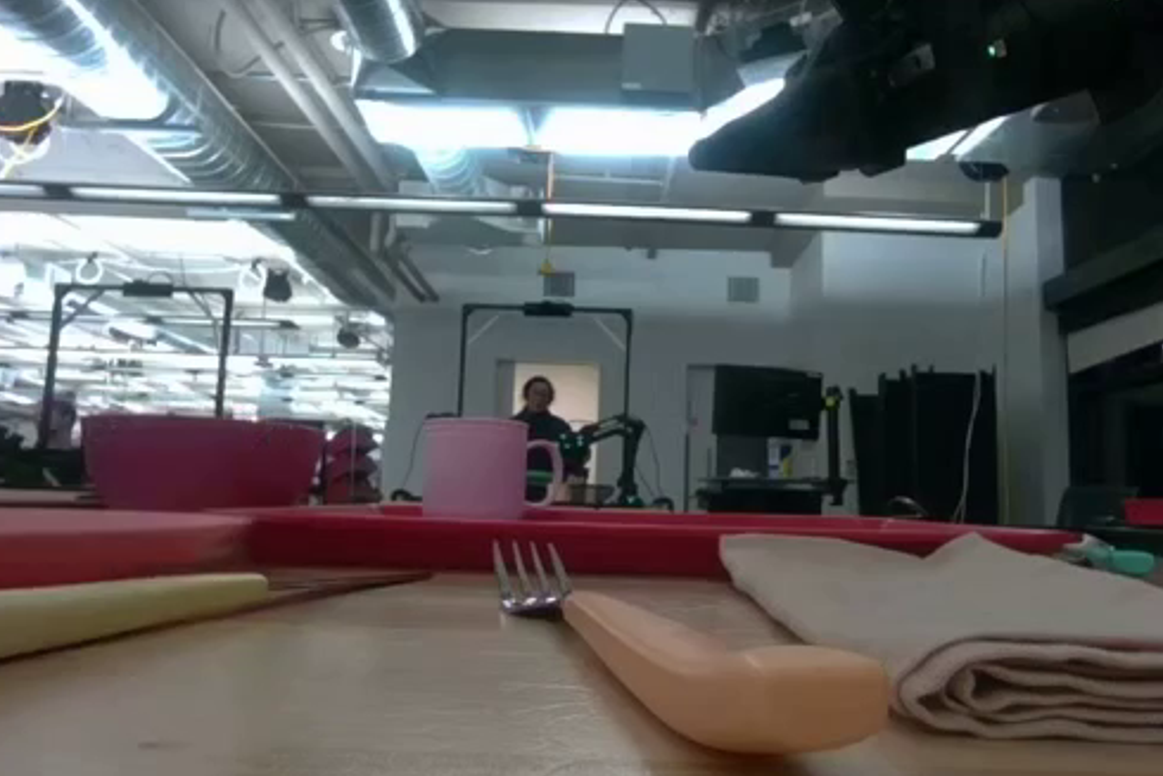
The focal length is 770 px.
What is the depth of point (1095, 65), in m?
0.35
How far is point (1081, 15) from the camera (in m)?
0.34
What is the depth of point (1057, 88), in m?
0.36
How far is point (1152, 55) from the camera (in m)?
0.35
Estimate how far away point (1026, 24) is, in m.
0.34
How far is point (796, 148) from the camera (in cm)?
35.1
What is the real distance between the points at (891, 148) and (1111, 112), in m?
0.11
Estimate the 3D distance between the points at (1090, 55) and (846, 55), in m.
0.12
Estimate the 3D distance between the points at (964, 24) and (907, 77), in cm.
3.4
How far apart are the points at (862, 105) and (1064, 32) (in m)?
0.10
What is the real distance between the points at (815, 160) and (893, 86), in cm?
4.3
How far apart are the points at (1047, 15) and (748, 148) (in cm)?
14.1
